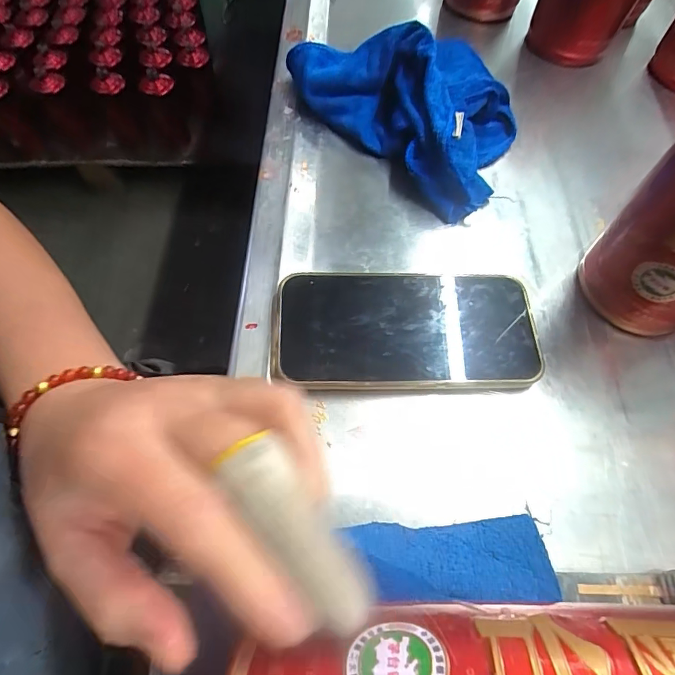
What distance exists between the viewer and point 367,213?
13.05 inches

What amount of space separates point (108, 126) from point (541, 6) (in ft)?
3.502

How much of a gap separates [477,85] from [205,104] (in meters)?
0.939

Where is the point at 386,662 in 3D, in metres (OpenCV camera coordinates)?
(0.014, 0.091, 0.125)

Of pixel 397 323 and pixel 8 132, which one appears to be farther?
pixel 8 132

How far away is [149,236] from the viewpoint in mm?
1286

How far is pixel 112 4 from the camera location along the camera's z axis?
1084 millimetres

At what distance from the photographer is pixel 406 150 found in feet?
1.066

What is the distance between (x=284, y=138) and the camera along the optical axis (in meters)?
0.356

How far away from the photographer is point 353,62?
13.55 inches

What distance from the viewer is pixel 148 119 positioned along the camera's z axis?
43.69 inches

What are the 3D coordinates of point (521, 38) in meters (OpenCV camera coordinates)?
(0.183, -0.297, 0.443)

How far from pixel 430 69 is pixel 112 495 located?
32.7 centimetres

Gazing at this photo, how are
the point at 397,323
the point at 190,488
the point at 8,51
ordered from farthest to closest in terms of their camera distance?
the point at 8,51 → the point at 397,323 → the point at 190,488

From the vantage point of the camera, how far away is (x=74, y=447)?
14.1 cm

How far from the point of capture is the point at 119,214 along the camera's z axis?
124.9cm

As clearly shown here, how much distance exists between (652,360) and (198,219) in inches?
46.24

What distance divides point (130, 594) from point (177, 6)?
125.9 cm

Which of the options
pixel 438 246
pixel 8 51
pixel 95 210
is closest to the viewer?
pixel 438 246

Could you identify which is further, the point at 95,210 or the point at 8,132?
the point at 95,210

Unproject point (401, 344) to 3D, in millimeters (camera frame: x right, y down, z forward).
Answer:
(39, 4, 268)

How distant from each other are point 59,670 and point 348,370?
179 millimetres

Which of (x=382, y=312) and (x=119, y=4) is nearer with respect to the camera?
(x=382, y=312)
